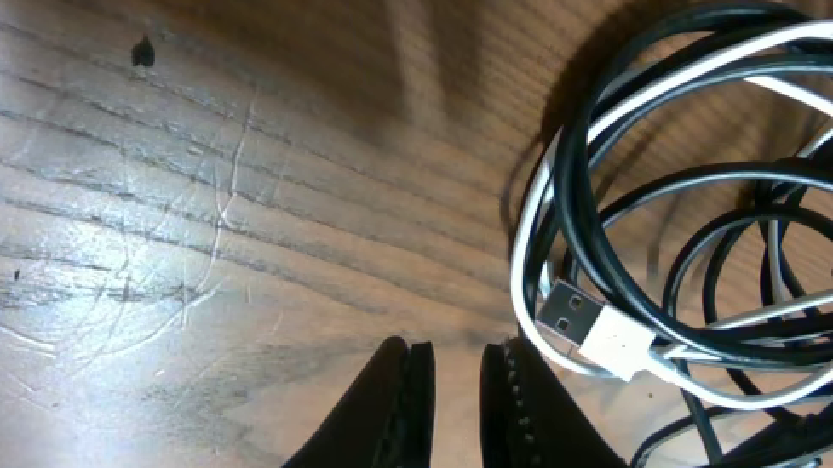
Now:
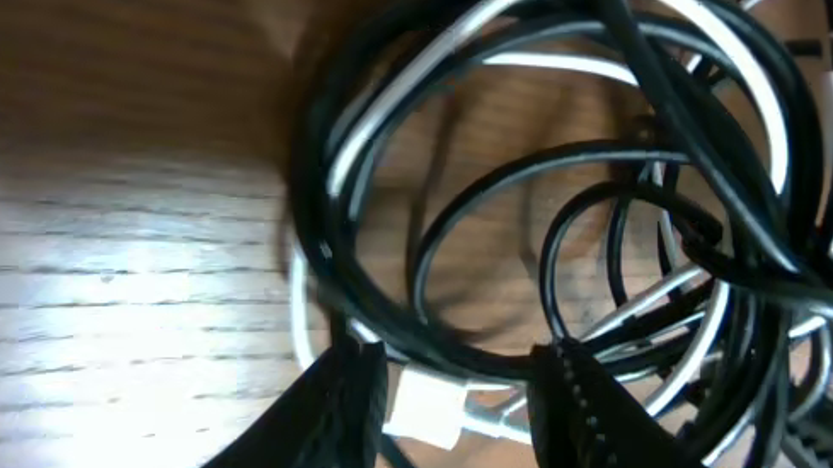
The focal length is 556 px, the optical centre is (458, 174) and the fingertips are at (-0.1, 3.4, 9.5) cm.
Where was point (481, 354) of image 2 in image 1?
[663, 313]
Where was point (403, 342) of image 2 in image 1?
[609, 286]
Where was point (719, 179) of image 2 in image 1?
out of view
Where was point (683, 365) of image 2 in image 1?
out of view
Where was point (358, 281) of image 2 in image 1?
[594, 226]
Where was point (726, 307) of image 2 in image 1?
out of view
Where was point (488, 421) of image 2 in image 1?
[665, 368]
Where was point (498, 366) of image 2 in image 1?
[676, 326]
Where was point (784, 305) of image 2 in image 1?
out of view
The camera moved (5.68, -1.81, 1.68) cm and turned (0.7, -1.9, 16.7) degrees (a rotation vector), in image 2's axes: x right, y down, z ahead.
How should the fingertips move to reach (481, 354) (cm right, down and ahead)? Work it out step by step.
In image 1: (663, 313)
Lens distortion: small
With the camera's turn undone = (663, 313) rotated by (-0.7, 1.9, -16.7) degrees = (718, 254)
Parallax in x = 718 − 481 = 237 px
Pixels from centre = 718 − 458 = 260 px
Depth = (focal length × move right − pixels from centre × move ahead) ÷ parallax = (556 × 5.68 − 260 × 1.68) ÷ 237 = (3158.08 − 436.8) ÷ 237 = 2721.28 ÷ 237 = 11.5 cm
Right of the camera = (x − centre x) × depth ÷ focal length = (481 − 458) × 11.5 ÷ 556 = 0.5 cm
Down from the camera = (y − centre y) × depth ÷ focal length = (354 − 174) × 11.5 ÷ 556 = 3.7 cm
Offset = (right, down, depth) − fingertips = (0.5, 3.7, 11.5) − (-0.1, 3.4, 9.5) = (0.6, 0.3, 2.0) cm
Between the fingers? no
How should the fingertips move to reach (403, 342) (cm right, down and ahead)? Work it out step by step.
In image 1: (609, 286)
Lens distortion: small
With the camera's turn undone = (609, 286) rotated by (-0.7, 1.9, -16.7) degrees = (656, 243)
Parallax in x = 656 − 403 = 253 px
Pixels from centre = 656 − 458 = 198 px
Depth = (focal length × move right − pixels from centre × move ahead) ÷ parallax = (556 × 5.68 − 198 × 1.68) ÷ 253 = (3158.08 − 332.64) ÷ 253 = 2825.44 ÷ 253 = 11.2 cm
Right of the camera = (x − centre x) × depth ÷ focal length = (403 − 458) × 11.2 ÷ 556 = -1.1 cm
Down from the camera = (y − centre y) × depth ÷ focal length = (342 − 174) × 11.2 ÷ 556 = 3.4 cm
Offset = (right, down, depth) − fingertips = (-1.1, 3.4, 11.2) − (-0.1, 3.4, 9.5) = (-1.0, 0.0, 1.7) cm
Between the fingers? maybe
